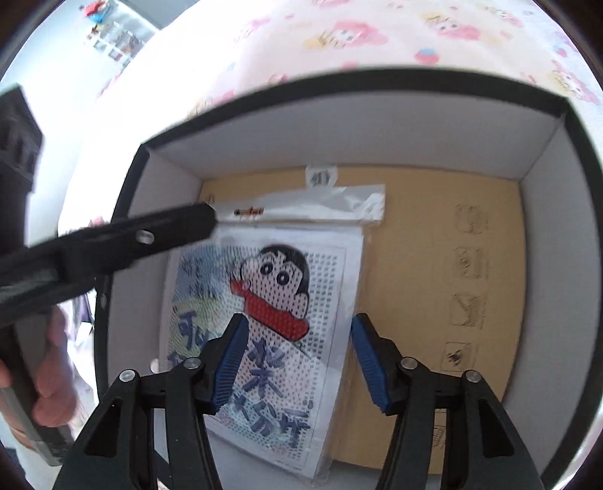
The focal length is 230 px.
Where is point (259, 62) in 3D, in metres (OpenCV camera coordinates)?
(-0.053, -0.268, 0.230)

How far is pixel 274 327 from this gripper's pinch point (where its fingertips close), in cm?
2.9

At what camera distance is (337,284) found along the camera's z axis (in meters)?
0.140

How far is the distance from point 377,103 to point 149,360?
28.0cm

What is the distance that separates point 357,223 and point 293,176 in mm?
68

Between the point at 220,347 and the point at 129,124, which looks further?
the point at 129,124

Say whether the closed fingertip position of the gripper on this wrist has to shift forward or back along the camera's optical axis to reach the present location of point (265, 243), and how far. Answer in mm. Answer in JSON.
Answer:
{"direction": "forward", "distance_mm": 37}

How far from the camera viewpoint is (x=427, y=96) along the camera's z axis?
81mm

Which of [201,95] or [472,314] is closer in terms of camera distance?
[472,314]

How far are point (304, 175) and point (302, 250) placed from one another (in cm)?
6.2

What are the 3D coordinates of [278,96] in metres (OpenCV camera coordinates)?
(-0.011, -0.090, 0.107)

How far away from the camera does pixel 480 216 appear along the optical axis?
115 millimetres

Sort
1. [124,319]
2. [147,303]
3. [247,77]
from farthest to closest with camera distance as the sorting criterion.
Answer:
1. [247,77]
2. [147,303]
3. [124,319]

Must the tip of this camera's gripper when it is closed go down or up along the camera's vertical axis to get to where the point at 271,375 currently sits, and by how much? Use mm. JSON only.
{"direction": "down", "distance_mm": 45}

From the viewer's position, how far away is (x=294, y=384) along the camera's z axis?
13.8cm

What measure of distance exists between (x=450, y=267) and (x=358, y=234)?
0.063 metres

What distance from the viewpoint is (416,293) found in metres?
0.125

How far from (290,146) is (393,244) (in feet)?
0.322

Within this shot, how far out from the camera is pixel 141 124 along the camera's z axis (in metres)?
0.323

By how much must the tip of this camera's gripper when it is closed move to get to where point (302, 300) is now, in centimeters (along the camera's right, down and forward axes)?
(0.2, -0.9, 1.8)

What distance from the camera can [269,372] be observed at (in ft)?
0.480

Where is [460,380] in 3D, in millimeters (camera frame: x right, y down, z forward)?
(64, 48, 66)

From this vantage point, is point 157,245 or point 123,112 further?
point 123,112

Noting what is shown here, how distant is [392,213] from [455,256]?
50 mm

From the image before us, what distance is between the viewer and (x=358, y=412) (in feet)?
0.405

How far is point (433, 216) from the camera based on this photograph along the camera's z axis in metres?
0.128

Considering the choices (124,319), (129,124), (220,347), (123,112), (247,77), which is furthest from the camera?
(123,112)
